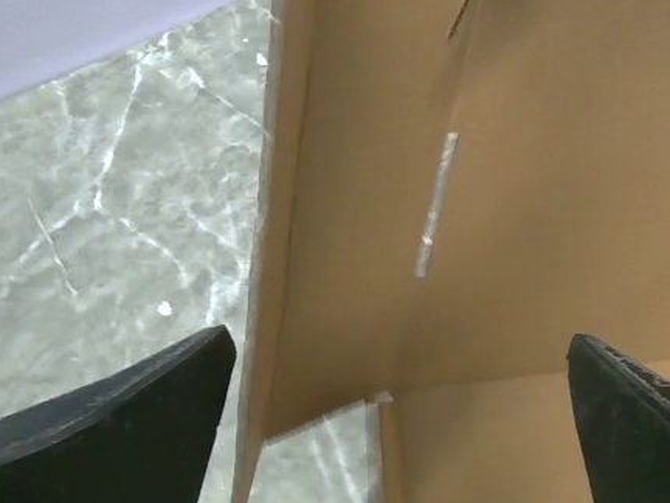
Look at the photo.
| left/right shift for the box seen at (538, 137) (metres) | right by 0.051 |
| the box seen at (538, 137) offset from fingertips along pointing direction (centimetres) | 11.4 |
